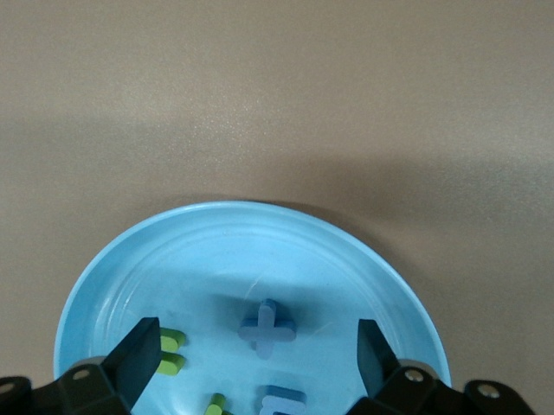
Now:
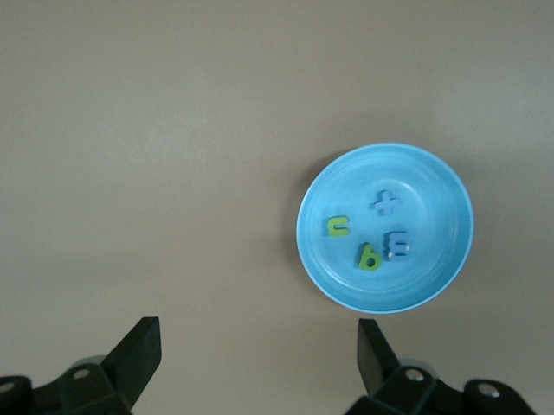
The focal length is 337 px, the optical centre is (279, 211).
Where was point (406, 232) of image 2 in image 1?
[302, 395]
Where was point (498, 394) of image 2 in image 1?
on the gripper
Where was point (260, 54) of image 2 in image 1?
out of view
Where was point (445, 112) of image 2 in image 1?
[433, 158]
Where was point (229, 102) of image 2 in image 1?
out of view
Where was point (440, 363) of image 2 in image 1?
out of view
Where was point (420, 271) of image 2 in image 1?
out of view
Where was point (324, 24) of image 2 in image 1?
out of view
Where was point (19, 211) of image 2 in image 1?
out of view
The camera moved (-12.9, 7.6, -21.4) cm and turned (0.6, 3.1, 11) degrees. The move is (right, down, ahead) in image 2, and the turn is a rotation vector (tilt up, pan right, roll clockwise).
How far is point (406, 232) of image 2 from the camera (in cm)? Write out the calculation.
Same point in image 1: (302, 395)
Lens distortion: small
Without the rotation = (302, 395) rotated by (-0.6, -3.1, -11) degrees = (319, 393)
Disparity in y = 393 - 232 = 161 px
Pixels from centre = 393 - 211 = 182 px
Depth = (focal length * move down - pixels from centre * move ahead) / disparity = (337 * 7.6 - 182 * (-21.4)) / 161 = (2561.2 - (-3894.8)) / 161 = 6456 / 161 = 40.1 cm
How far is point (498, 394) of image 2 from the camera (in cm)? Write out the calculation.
Same point in image 1: it moves with the camera, so can't triangulate
Estimated depth ~ 9.2 cm
